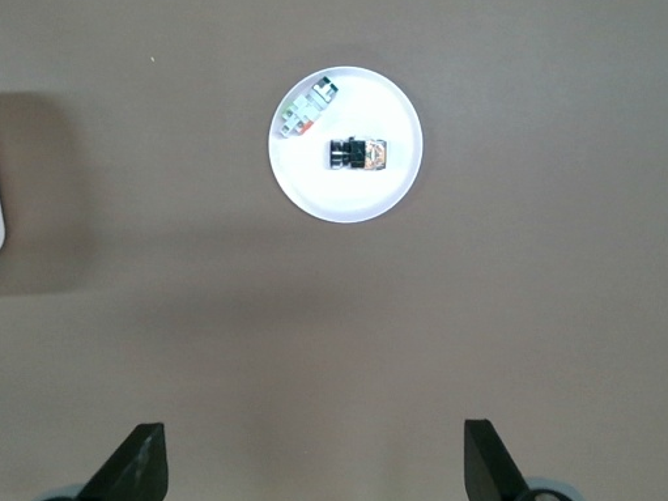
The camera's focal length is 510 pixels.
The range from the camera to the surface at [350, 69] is 58.9 centimetres.
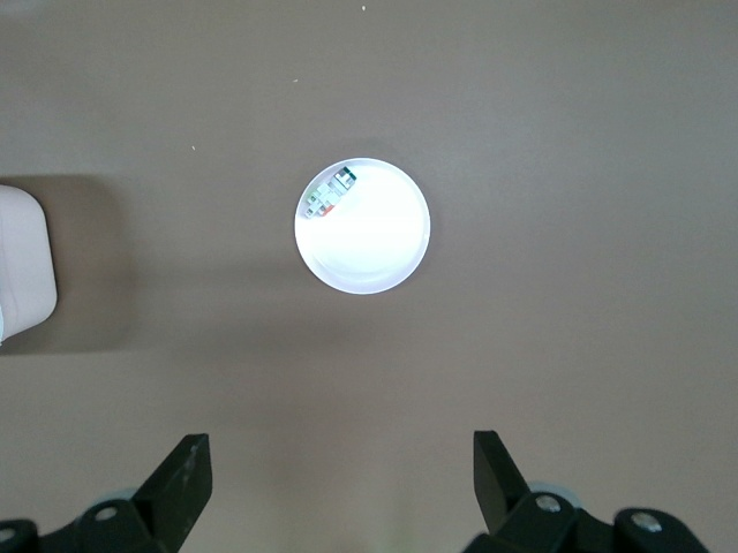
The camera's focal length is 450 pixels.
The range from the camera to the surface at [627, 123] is 59.3 centimetres.
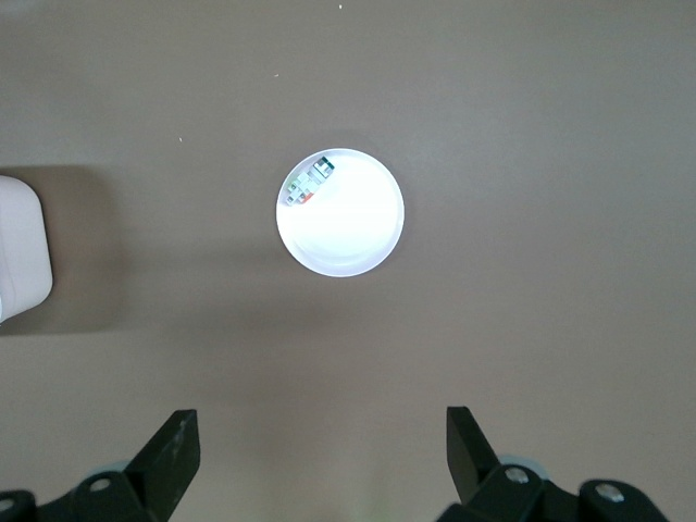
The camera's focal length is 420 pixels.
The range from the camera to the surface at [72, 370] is 67.2 centimetres.
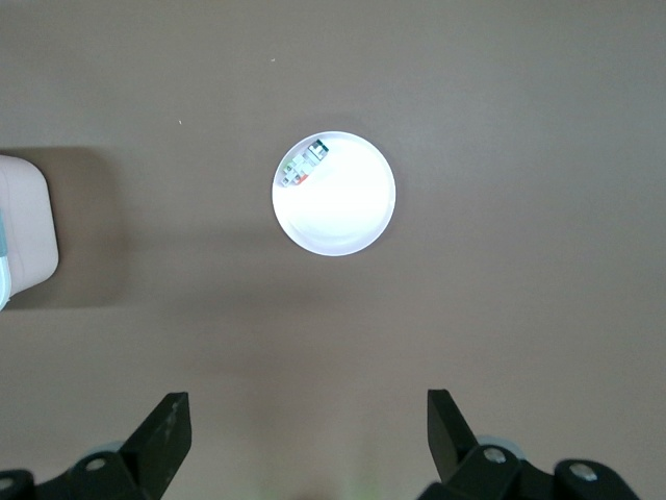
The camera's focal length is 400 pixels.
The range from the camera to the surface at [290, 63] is 58.6 centimetres.
